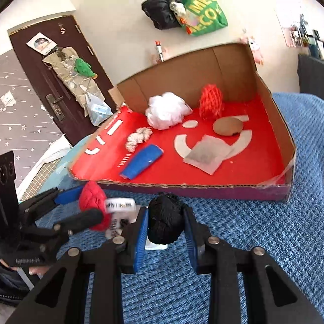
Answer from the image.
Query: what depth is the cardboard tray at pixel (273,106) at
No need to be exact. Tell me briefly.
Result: I'd say 0.13 m.
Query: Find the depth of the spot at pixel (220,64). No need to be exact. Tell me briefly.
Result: Depth: 0.25 m.
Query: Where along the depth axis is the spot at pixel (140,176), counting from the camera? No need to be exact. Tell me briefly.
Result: 0.24 m, roughly.
